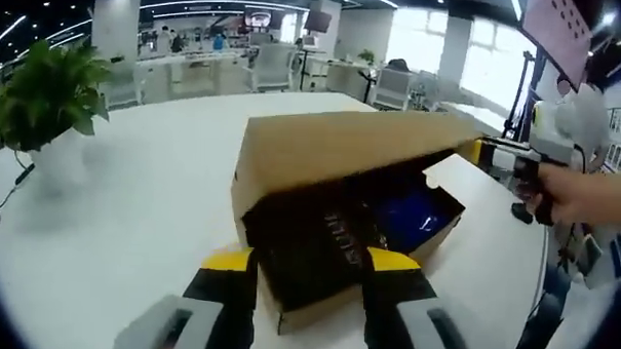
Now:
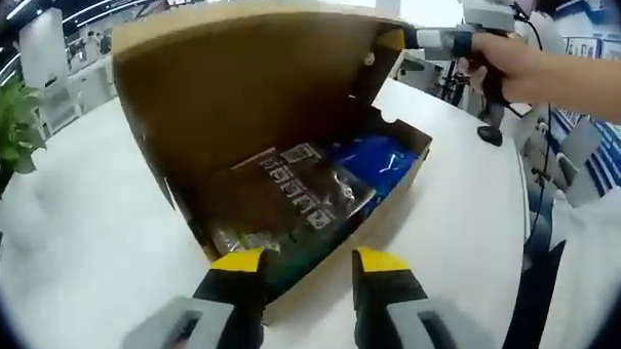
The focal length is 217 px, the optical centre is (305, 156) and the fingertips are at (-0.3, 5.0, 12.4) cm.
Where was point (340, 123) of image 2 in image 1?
[392, 181]
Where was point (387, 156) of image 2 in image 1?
[423, 217]
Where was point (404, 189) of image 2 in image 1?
[432, 248]
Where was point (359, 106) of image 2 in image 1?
[413, 171]
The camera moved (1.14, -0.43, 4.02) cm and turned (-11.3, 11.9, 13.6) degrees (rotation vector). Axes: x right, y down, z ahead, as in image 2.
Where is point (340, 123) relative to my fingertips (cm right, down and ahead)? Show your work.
Same point in image 1: (392, 181)
Lens distortion: small
Corrected for the turn = (392, 181) rotated by (11.3, -11.9, -13.6) degrees = (342, 123)
Shift in x = 342 - 340 = 2 px, too small to triangulate
Estimated depth ≈ 34.0 cm
Right of the camera = (x - centre x) · depth / focal length = (340 - 305) · 34.0 / 217 = 5.5 cm
Down from the camera = (y - centre y) · depth / focal length = (123 - 156) · 34.0 / 217 = -5.2 cm
Offset = (right, down, depth) - fingertips = (5.5, -5.2, 34.0) - (-0.3, 5.0, 12.4) = (5.8, -10.2, 21.6) cm
Would the fingertips close on that exact spot? no
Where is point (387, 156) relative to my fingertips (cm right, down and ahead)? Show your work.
Same point in image 1: (423, 217)
Lens distortion: too large to triangulate
Estimated depth ≈ 26.7 cm
Right of the camera ≈ 10.5 cm
Down from the camera ≈ 0.0 cm
Offset = (right, down, depth) - fingertips = (10.5, 0.0, 26.7) - (-0.3, 5.0, 12.4) = (10.8, -5.0, 14.3) cm
Would the fingertips close on that exact spot? no
